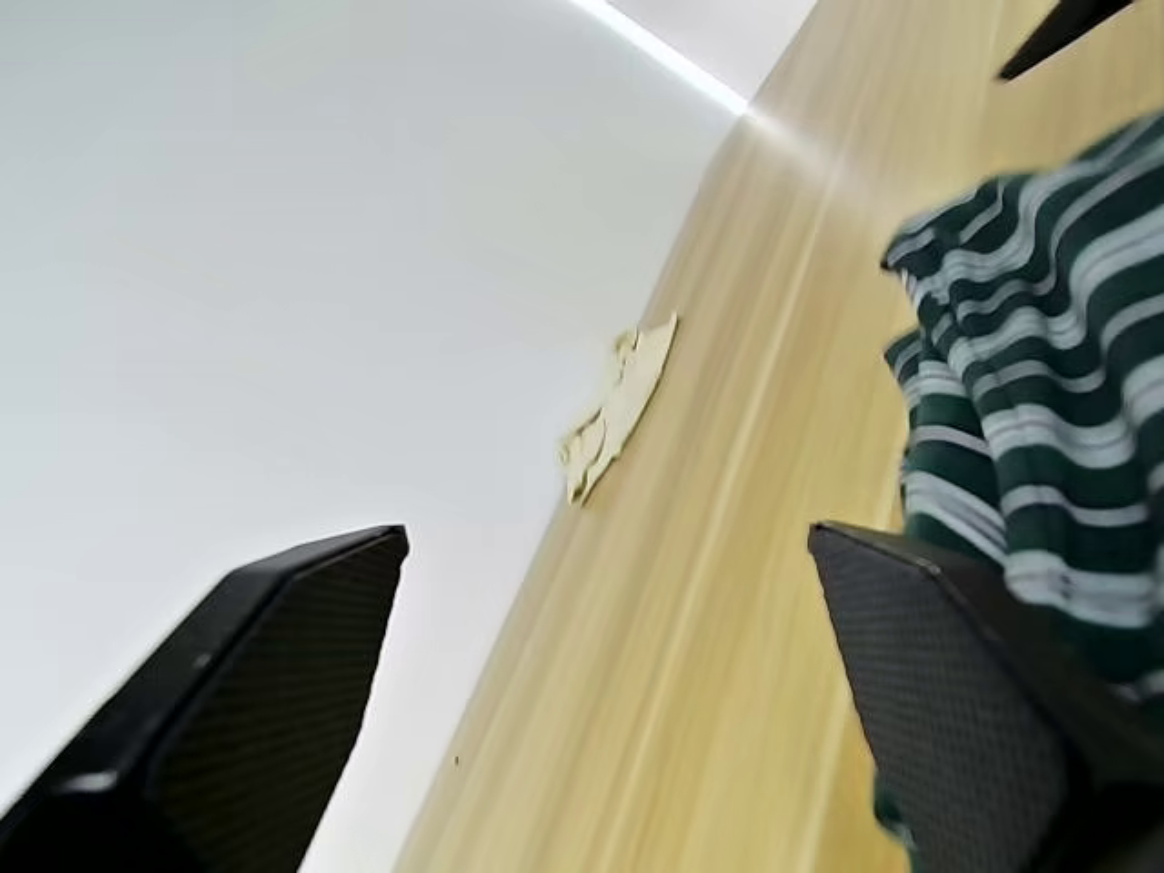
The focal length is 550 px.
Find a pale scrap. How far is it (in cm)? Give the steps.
Position in the image: (612, 410)
Edges: (565, 498), (658, 326)
Size in pixels = √((658 − 565)² + (498 − 326)²) = 196 px
True size ≈ 22.7 cm
Distance from the camera = focal length × true size ÷ size in pixels = 550 × 22.7 ÷ 196 = 63.7 cm
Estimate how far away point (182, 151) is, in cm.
56.8
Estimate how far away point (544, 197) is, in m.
0.712
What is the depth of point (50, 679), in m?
0.456
